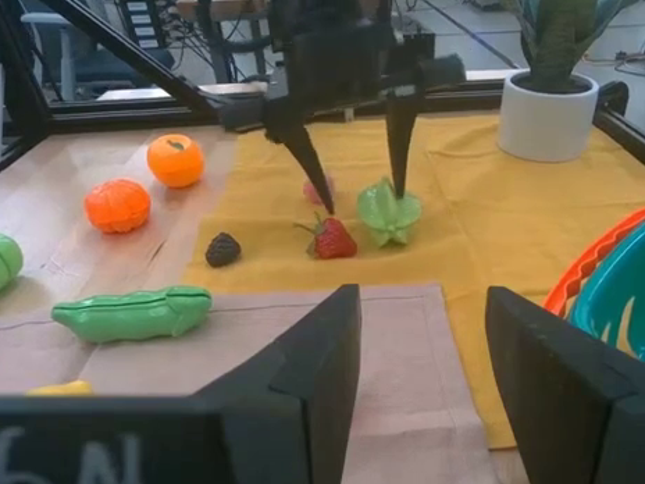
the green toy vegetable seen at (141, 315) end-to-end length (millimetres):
90
